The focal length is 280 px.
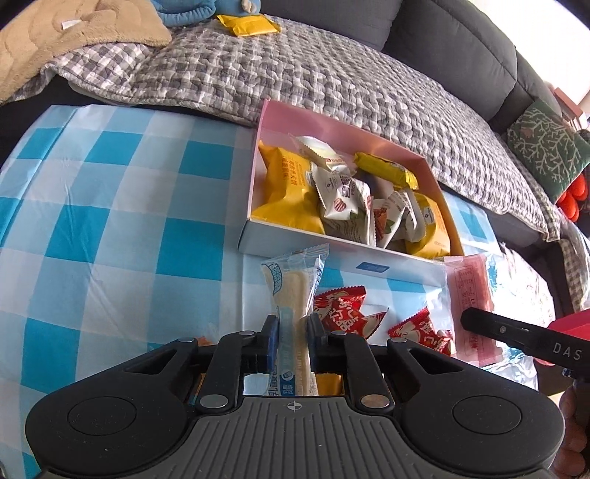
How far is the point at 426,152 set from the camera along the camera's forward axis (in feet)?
1.303

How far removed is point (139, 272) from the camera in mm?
198

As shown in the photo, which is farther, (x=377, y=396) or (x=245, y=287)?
(x=245, y=287)

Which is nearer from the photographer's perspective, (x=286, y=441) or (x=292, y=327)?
(x=286, y=441)

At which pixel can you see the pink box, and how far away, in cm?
(295,118), 32.2 cm

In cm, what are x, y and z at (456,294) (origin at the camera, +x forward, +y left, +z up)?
(19.8, -13.2, -3.2)

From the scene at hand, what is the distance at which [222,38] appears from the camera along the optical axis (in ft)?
1.132

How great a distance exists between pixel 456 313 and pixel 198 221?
0.238m

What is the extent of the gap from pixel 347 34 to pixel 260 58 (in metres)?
0.489

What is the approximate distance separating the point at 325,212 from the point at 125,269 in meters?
0.174

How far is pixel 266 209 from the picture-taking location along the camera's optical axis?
220mm

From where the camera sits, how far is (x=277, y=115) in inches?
12.53

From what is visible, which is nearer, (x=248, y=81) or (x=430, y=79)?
(x=248, y=81)

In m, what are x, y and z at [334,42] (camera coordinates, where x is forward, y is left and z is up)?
(0.533, -0.097, 0.532)

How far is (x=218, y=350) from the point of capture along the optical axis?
8.7 centimetres

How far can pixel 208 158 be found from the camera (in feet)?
0.925

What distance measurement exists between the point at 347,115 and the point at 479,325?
32.3cm

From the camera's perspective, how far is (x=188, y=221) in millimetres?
237
